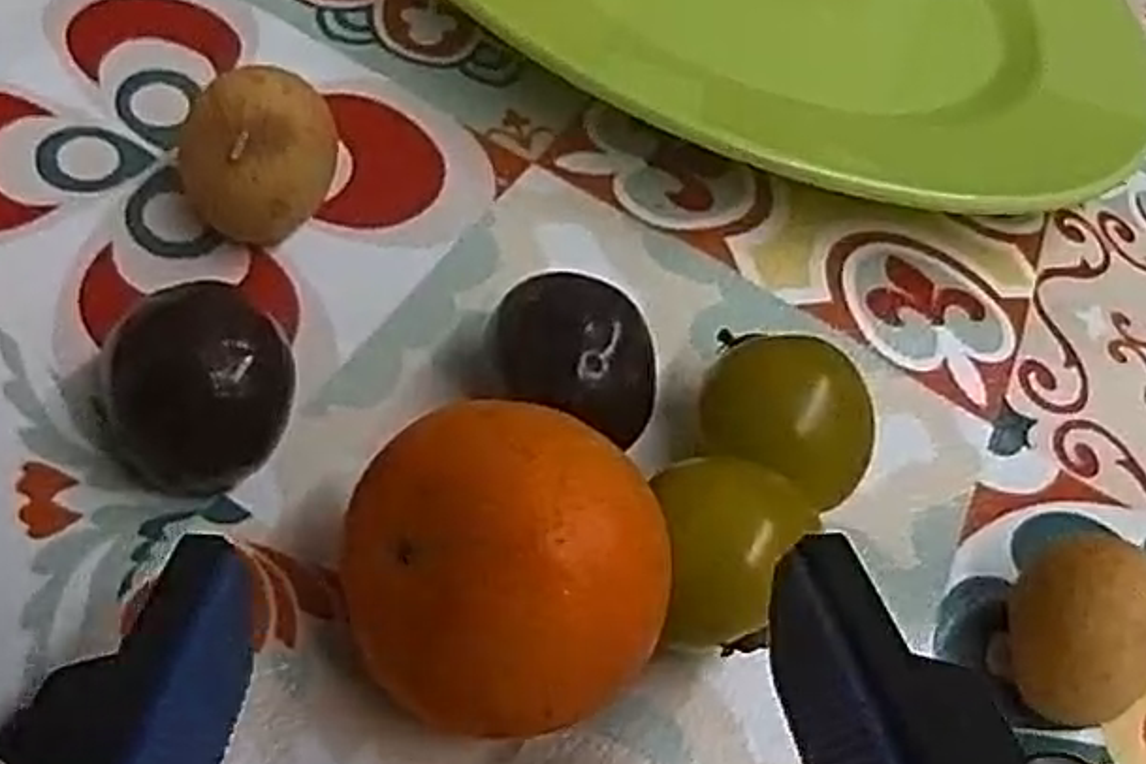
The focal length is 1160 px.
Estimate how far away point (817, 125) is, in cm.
22.2
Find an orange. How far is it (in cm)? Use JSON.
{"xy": [499, 557], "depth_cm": 12.2}
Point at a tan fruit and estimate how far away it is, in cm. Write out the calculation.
Location: (260, 142)
Endpoints: (197, 213), (317, 93)
Apparent size = sqrt((317 - 197)**2 + (213 - 93)**2) = 170 px
True size ~ 2.6 cm
Distance = focal length * true size / apparent size = 1160 * 2.6 / 170 = 17.7 cm
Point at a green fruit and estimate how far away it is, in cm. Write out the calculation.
Location: (781, 405)
Endpoints: (713, 367), (871, 451)
Apparent size = sqrt((871 - 713)**2 + (451 - 367)**2) = 179 px
True size ~ 2.7 cm
Distance = focal length * true size / apparent size = 1160 * 2.7 / 179 = 17.5 cm
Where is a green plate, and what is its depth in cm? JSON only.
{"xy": [949, 57], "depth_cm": 27.5}
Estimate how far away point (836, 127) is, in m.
0.23
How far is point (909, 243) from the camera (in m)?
0.23
